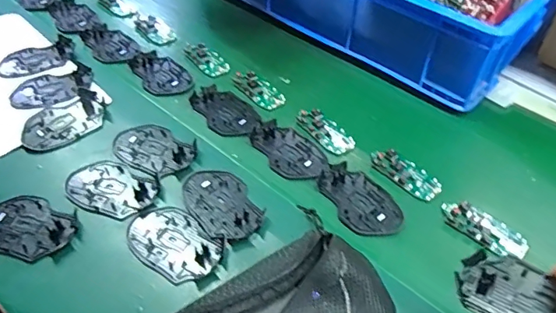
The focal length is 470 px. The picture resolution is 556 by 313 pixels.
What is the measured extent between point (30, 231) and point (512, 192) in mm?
680

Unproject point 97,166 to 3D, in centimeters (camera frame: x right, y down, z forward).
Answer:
(-22.8, 1.2, 58.9)

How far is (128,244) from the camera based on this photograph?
1.689 ft

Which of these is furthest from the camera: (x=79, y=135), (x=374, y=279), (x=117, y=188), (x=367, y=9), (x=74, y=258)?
(x=367, y=9)

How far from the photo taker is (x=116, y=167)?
0.59m

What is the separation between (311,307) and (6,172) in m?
0.42

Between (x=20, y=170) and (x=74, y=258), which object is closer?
(x=74, y=258)

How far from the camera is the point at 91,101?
2.192 ft

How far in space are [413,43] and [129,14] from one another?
51.3 cm

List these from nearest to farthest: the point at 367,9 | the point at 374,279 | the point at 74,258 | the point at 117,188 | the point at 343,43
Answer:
the point at 374,279
the point at 74,258
the point at 117,188
the point at 367,9
the point at 343,43

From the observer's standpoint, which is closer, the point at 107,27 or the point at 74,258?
the point at 74,258

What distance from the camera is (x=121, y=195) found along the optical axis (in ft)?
1.84

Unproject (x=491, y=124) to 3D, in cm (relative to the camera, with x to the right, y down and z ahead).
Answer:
(33.6, -5.1, 73.2)

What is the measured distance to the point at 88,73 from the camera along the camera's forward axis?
706mm

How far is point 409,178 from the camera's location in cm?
59.9

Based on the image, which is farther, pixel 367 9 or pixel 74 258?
pixel 367 9

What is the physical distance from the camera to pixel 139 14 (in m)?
0.85

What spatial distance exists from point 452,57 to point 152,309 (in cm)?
51.2

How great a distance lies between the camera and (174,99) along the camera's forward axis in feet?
2.30

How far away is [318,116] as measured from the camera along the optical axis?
26.63 inches

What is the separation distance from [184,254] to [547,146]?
0.56m

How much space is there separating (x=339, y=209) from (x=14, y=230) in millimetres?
374

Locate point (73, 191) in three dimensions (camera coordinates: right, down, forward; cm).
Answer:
(-24.6, 4.3, 56.0)
